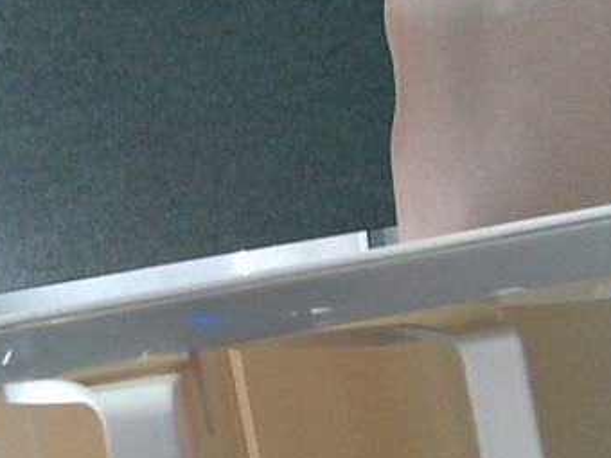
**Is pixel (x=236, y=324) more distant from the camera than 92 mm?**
Yes.

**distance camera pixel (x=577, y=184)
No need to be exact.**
Roughly 287 mm.

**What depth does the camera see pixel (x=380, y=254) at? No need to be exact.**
Roughly 133 mm.

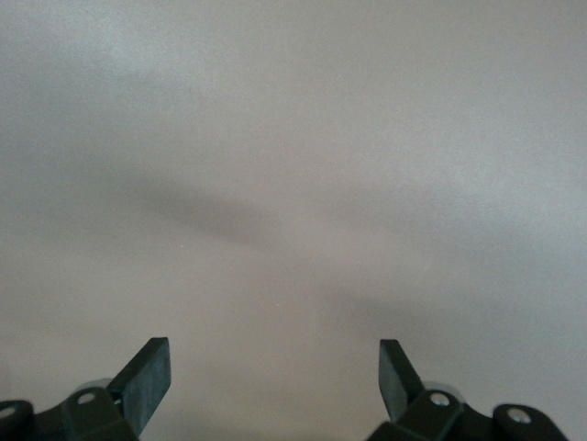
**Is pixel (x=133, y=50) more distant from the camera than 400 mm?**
No.

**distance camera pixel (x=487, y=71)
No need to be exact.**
Roughly 263 mm.

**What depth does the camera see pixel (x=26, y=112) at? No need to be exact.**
Roughly 273 mm.

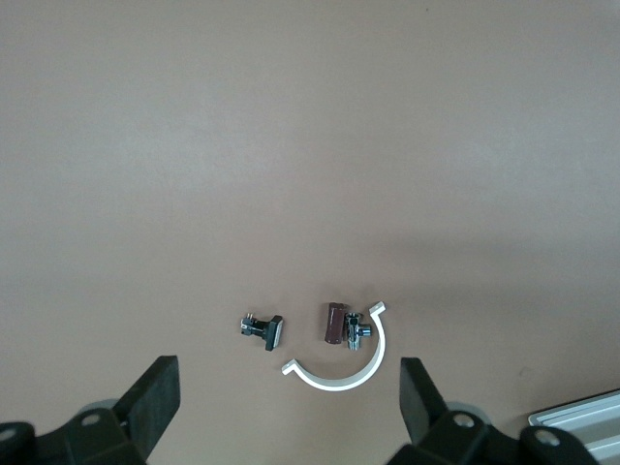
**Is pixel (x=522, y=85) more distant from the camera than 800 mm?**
No.

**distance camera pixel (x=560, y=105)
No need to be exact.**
Roughly 575 mm.

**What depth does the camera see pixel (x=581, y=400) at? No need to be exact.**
Roughly 636 mm.

